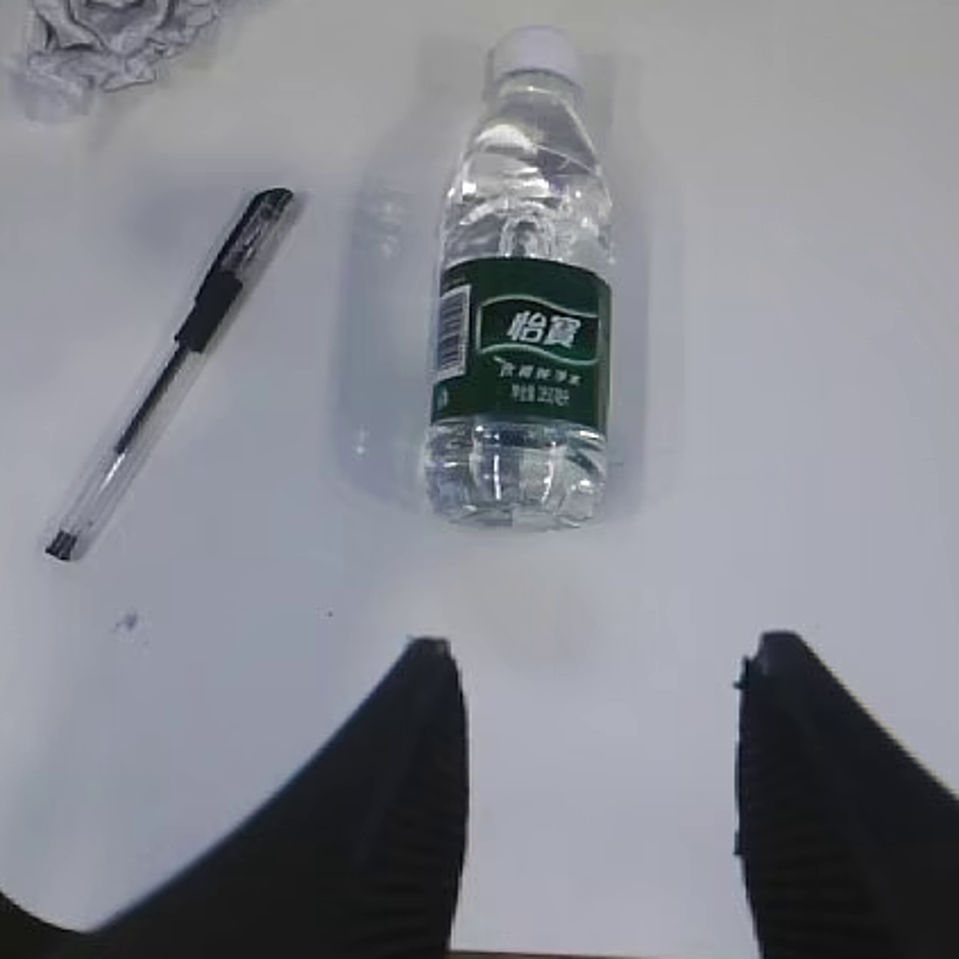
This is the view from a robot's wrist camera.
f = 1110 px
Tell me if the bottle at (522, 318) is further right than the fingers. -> nope
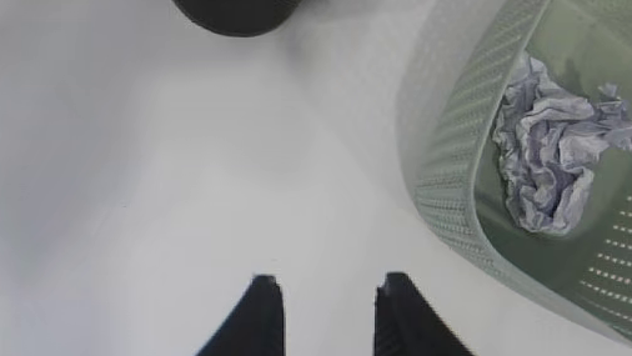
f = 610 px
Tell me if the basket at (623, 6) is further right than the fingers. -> yep
